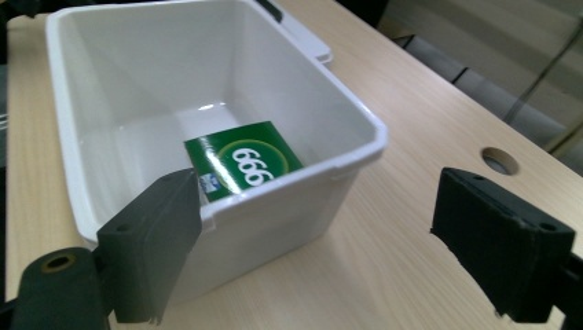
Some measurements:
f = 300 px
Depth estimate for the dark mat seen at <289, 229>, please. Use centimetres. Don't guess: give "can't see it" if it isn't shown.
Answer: can't see it
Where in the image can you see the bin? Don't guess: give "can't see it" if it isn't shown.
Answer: <330, 103>
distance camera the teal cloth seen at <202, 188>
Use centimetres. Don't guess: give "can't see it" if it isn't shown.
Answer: can't see it
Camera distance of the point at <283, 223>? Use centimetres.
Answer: 20.4 cm
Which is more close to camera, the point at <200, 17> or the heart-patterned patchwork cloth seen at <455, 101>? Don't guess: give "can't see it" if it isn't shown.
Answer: can't see it
